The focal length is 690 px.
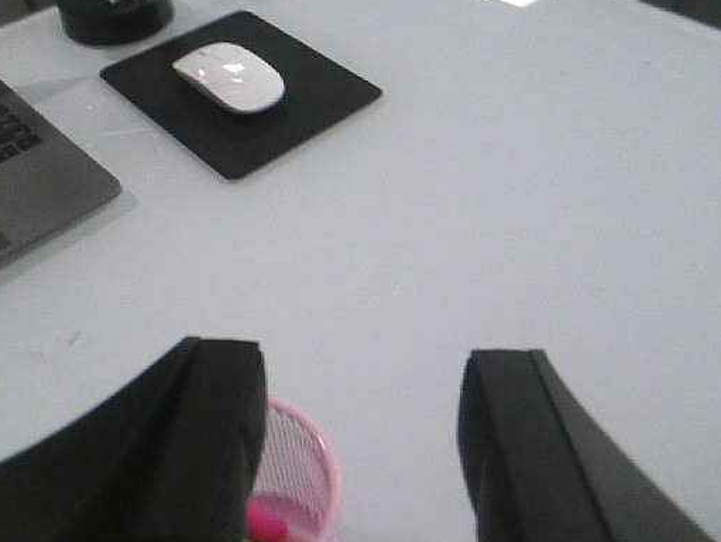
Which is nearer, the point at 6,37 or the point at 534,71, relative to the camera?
the point at 534,71

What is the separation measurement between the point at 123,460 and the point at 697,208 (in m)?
0.50

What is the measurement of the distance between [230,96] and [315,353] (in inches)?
9.74

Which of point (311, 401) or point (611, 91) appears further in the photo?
point (611, 91)

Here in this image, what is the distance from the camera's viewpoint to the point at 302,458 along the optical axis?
0.29m

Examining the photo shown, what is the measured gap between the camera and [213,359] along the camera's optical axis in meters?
0.11

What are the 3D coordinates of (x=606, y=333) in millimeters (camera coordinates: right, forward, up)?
(151, 427, -38)

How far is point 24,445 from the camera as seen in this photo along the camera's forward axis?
1.278 feet

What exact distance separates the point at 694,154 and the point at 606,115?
0.08 metres

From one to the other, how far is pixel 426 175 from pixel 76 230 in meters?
0.26

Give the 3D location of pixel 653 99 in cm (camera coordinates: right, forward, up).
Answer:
(24.7, 57.5, 14.4)

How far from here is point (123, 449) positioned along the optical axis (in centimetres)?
8.3

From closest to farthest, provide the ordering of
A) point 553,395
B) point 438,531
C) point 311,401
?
1. point 553,395
2. point 438,531
3. point 311,401

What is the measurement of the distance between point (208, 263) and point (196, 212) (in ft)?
0.17

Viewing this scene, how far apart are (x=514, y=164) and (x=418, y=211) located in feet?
0.30

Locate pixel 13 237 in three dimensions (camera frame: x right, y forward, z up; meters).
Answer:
(-0.236, 0.476, 0.023)

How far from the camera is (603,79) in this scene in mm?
597

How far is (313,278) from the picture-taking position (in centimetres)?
46.0

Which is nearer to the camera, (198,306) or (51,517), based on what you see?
(51,517)

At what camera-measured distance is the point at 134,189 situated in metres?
0.52

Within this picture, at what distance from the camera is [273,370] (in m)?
0.41

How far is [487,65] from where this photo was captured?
0.62 m

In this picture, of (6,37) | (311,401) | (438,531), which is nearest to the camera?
(438,531)
